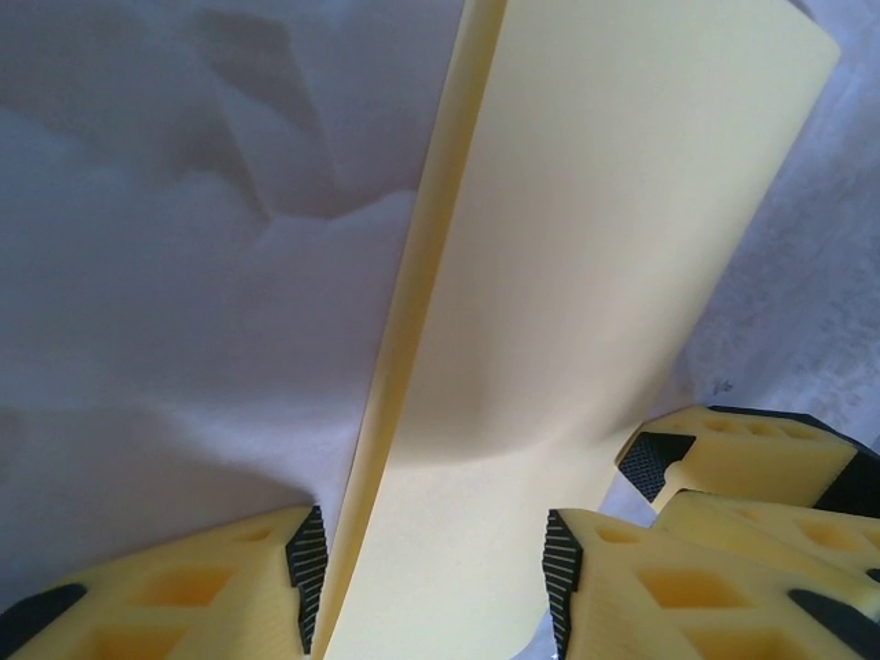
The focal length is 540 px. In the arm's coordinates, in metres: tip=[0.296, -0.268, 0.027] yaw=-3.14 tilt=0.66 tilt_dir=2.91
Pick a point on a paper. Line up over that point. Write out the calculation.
Paper: at (640, 123)
Going straight down, the gripper lands at: (396, 486)
Gap right in the picture ≈ 0.050 m
Gap up in the picture ≈ 0.060 m
Picture right, in the arm's axes = (cos(yaw), sin(yaw)) = (cos(-3.14), sin(-3.14)) = (-1.000, -0.002)
Picture up, in the arm's axes = (-sin(yaw), cos(yaw)) = (0.002, -1.000)
Move = gap right × picture right + gap up × picture up = 0.050 × (-1.000, -0.002) + 0.060 × (0.002, -1.000) = (-0.050, -0.060) m
Goal = tip + move = (0.296, -0.268) + (-0.050, -0.060) = (0.246, -0.328) m
Length of the move = √((-0.050)² + (-0.060)²) = 0.078 m
Already lined up (within 0.02 m)? 0.078 ≥ 0.02, so no
